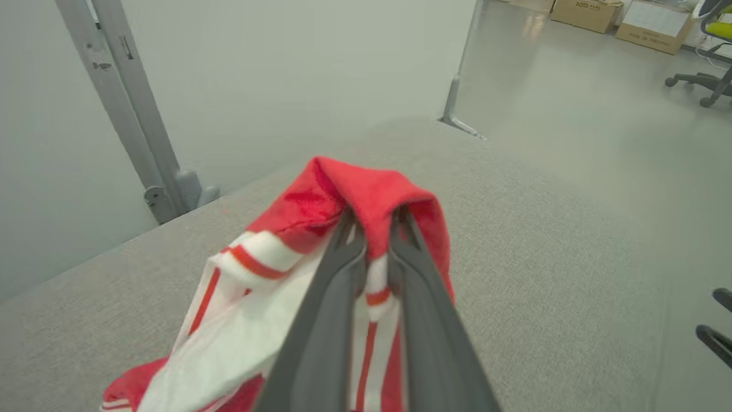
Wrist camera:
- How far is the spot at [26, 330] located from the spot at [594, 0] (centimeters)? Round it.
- Roughly 351cm in a straight line.
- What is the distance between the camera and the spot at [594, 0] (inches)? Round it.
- 94in.
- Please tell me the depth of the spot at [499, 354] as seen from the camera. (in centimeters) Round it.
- Approximately 27cm.
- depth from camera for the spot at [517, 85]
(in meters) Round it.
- Around 1.72m.
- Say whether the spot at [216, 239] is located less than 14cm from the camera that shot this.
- No
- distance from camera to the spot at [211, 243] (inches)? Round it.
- I'd estimate 12in.
